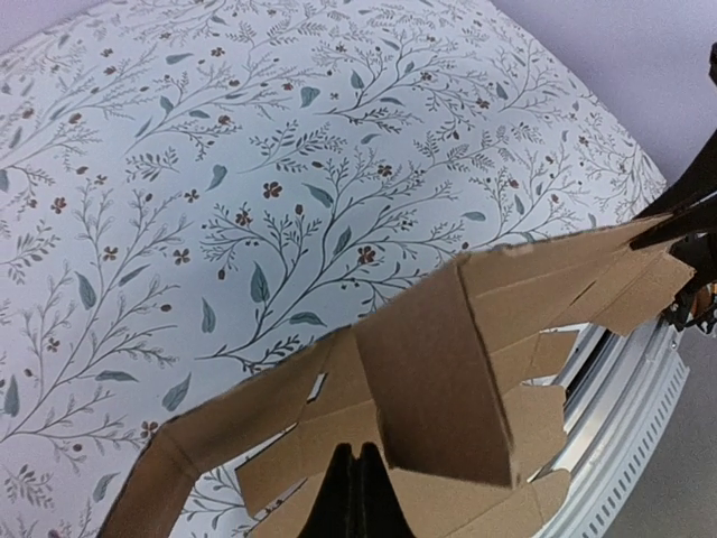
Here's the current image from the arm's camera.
Out of the spot at (634,59) and the spot at (176,29), closest to the camera is the spot at (176,29).
The z-distance from the camera to the spot at (514,395) is 28 centimetres.
Taking depth into account, the spot at (520,120) and the spot at (176,29) are 44 centimetres apart.
